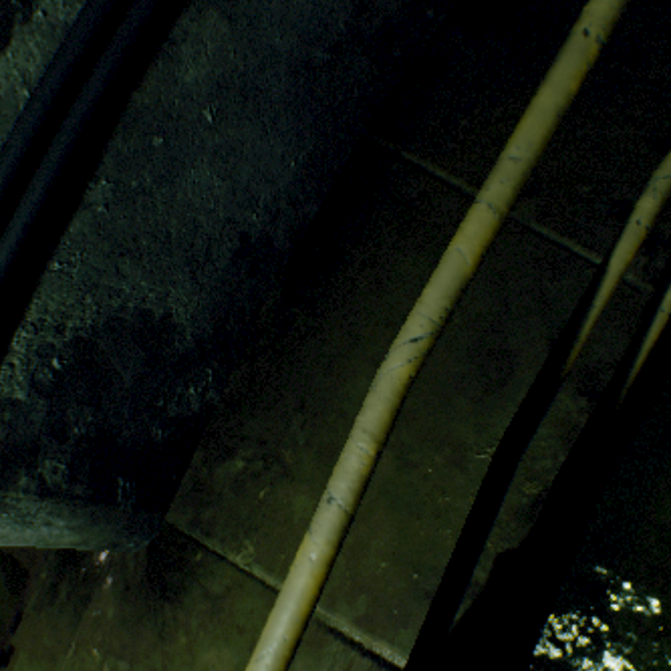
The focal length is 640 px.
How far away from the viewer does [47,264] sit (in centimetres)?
187

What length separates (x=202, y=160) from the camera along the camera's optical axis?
2.15 metres

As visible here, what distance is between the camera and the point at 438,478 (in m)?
2.01

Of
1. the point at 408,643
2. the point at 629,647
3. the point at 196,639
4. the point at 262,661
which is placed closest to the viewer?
the point at 262,661

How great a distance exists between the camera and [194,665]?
7.34 feet

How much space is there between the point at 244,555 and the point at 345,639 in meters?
0.49

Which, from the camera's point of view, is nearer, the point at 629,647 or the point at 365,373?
the point at 365,373

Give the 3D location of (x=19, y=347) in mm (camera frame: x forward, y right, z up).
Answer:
(1872, -921, -40)

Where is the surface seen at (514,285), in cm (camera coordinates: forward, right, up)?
(209, 58, 16)

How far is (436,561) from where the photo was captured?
1927mm

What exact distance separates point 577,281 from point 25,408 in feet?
5.66

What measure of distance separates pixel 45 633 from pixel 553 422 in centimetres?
224

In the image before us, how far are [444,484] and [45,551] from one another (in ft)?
8.59

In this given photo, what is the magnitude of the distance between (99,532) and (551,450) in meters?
1.59

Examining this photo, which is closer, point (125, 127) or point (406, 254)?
point (125, 127)

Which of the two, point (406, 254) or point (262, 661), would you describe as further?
point (406, 254)

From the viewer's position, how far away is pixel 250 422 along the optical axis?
246 cm

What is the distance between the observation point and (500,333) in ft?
6.77

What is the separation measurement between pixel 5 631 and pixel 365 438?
161 inches

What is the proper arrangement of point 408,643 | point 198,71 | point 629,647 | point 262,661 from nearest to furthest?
point 262,661
point 408,643
point 198,71
point 629,647

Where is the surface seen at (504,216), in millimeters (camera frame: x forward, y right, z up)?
(800, 208, 144)

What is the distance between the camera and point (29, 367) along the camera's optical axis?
6.28 ft

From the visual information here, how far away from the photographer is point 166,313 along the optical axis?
2257mm
